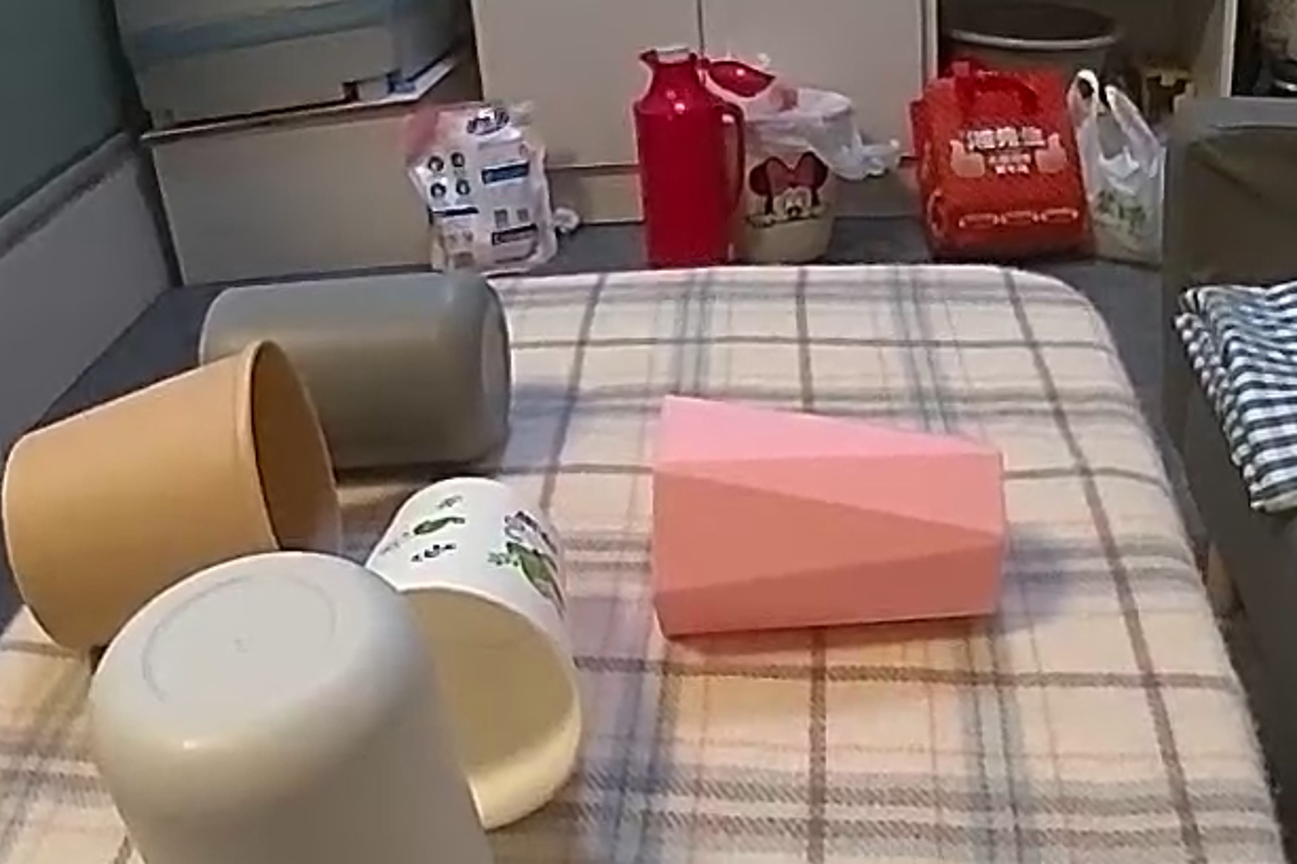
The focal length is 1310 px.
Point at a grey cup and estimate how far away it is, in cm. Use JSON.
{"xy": [364, 366], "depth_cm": 43.6}
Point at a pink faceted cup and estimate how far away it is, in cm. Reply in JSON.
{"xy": [833, 514], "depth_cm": 35.4}
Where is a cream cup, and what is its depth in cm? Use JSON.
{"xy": [301, 812], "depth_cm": 22.0}
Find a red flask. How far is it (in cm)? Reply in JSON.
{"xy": [689, 182], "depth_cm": 169.6}
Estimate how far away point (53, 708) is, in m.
0.38
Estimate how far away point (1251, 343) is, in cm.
90.8
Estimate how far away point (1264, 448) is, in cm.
82.4
